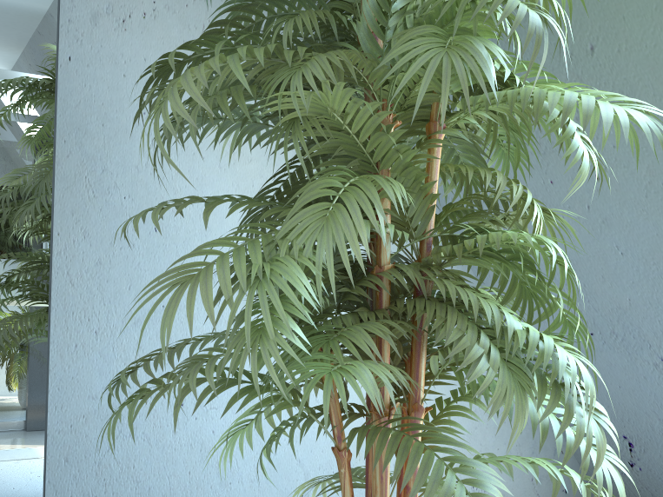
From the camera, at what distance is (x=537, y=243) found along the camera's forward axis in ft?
4.15

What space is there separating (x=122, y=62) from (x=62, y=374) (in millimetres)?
901

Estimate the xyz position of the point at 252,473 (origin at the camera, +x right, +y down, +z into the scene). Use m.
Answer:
(-0.24, 0.69, 2.36)

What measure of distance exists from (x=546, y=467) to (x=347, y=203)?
0.60 metres

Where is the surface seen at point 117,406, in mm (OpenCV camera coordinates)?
(-605, 446, 2154)

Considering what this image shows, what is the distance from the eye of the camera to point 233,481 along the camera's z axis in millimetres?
2322

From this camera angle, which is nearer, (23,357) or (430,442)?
(430,442)

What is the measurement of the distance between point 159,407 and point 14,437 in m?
0.40

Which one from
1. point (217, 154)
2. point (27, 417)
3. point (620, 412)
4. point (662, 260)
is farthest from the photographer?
point (620, 412)

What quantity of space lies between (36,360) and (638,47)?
1726 mm

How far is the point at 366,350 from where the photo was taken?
3.63 feet

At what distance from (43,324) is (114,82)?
711 mm

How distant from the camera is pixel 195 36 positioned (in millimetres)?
2340

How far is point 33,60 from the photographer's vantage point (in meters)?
2.10

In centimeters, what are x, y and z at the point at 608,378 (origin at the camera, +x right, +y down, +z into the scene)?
(95, 44, 265)

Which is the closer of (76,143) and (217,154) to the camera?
(76,143)

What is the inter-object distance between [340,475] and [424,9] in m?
0.78

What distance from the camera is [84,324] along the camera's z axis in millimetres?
2120

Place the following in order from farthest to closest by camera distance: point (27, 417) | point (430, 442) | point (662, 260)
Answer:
1. point (662, 260)
2. point (27, 417)
3. point (430, 442)

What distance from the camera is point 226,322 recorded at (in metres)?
2.34

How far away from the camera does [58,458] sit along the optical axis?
2063mm

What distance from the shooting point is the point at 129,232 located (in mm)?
2199

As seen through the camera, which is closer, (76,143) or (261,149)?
(76,143)
